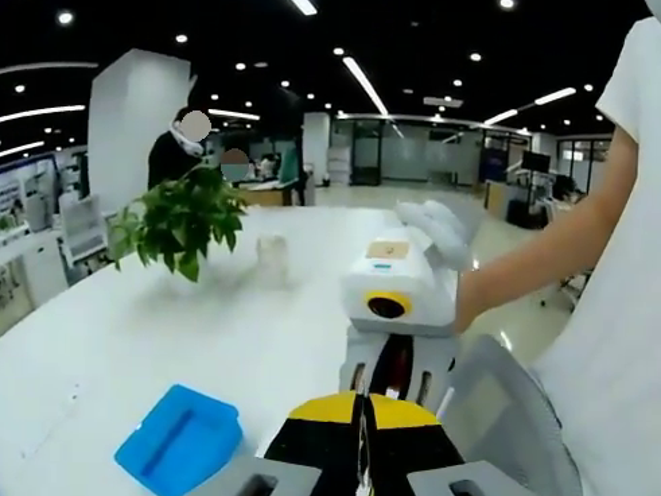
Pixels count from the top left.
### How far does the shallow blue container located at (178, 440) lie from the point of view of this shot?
about 29.7 cm

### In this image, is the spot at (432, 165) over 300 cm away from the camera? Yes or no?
yes

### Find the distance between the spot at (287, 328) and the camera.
about 58.2 cm

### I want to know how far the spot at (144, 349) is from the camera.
about 48.2 cm

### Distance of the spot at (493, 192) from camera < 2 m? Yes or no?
no

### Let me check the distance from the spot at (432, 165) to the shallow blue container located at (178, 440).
about 614.1 cm

